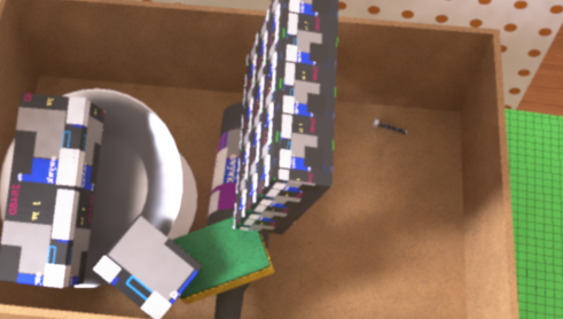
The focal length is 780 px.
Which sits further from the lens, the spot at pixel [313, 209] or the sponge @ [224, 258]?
the spot at pixel [313, 209]
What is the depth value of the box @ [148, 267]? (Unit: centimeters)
80.7 cm
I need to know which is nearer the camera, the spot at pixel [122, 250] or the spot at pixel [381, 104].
the spot at pixel [122, 250]
